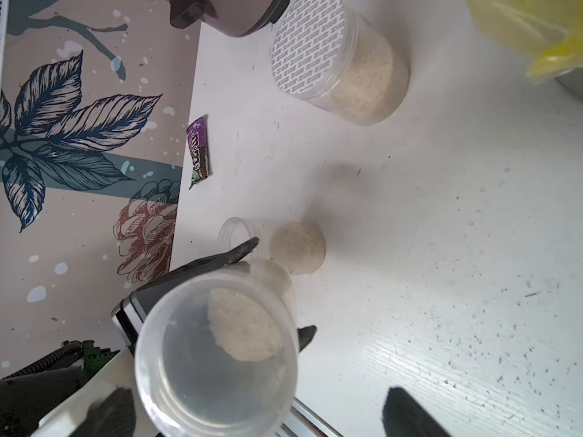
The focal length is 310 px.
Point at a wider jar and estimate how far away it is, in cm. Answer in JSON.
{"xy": [339, 67], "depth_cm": 25.6}
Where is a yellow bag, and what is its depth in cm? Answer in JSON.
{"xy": [568, 27], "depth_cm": 10.9}
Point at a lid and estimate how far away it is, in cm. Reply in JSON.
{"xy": [308, 42], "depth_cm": 26.8}
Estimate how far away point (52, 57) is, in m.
0.562
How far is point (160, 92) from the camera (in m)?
0.696
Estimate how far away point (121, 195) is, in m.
0.681
